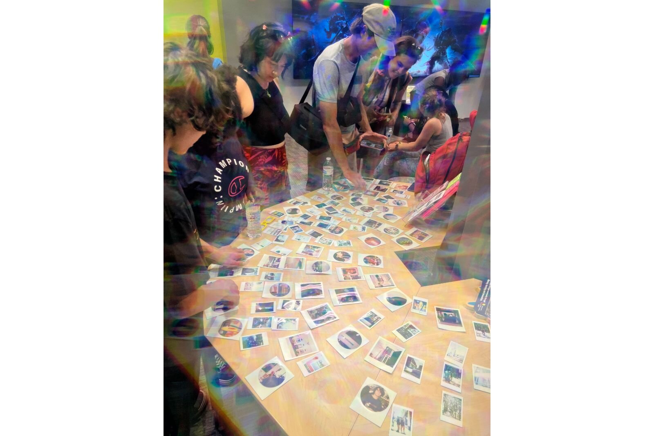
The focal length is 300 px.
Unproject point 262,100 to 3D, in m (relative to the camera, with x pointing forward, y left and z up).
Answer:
(1.08, 0.23, 0.42)

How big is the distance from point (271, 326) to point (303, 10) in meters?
1.05

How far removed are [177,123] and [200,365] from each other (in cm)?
60

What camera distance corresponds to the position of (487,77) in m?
1.03

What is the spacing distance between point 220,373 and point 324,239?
1.87ft

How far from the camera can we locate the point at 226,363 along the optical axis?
71cm

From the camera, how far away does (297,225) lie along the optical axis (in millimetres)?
1172

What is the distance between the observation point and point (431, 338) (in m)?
0.79

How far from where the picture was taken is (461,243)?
1072 millimetres

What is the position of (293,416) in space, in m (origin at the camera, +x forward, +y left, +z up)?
(0.60, 0.07, -0.39)

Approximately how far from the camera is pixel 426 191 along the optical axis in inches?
55.7

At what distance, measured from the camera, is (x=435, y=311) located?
88 centimetres

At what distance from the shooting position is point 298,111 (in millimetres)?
1176

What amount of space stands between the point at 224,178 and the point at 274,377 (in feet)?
2.11

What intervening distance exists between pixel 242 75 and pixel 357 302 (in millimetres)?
811

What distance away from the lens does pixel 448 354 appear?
0.74 m

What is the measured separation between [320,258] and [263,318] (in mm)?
308

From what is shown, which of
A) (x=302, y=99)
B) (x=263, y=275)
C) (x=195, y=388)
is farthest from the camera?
(x=302, y=99)

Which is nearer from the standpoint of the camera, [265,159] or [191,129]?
[191,129]

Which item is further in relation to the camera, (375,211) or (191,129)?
(375,211)

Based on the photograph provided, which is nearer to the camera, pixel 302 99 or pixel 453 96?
pixel 302 99

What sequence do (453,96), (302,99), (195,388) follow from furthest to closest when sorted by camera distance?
(453,96)
(302,99)
(195,388)

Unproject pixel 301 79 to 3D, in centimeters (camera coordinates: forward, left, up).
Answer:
(114, 9, 52)
